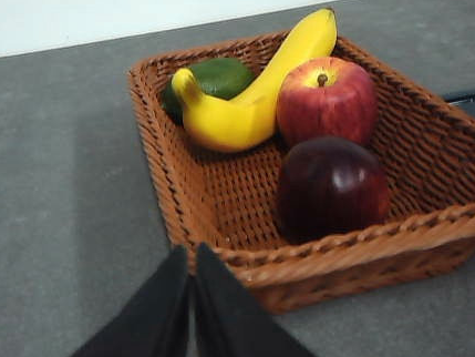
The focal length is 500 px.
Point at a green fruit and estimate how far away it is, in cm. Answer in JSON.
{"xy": [224, 77], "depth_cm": 41.7}
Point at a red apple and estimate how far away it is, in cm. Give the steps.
Pixel: (328, 93)
Edges: (277, 101), (376, 100)
Size in pixels = sqrt((376 - 277)**2 + (101 - 100)**2) = 99 px
Actual size ~ 6.7 cm
Distance from the camera = focal length * actual size / size in pixels = 500 * 6.7 / 99 = 33.8 cm
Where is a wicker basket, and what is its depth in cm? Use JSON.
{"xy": [463, 182], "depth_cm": 29.4}
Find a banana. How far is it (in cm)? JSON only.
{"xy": [234, 125], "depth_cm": 35.9}
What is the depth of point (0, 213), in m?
0.38
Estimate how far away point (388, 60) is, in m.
0.55
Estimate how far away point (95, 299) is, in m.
0.29
